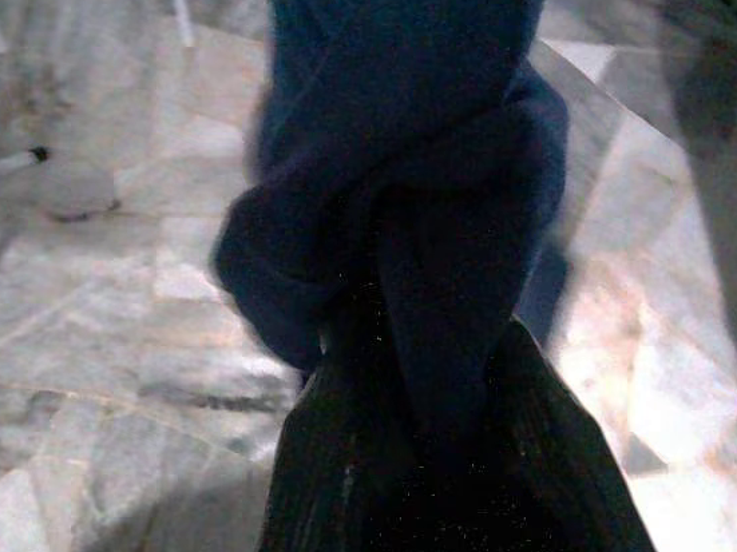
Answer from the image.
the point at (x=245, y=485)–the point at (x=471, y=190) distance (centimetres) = 73
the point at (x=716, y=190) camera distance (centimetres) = 84
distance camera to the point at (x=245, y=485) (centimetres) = 71
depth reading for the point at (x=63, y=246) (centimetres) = 90
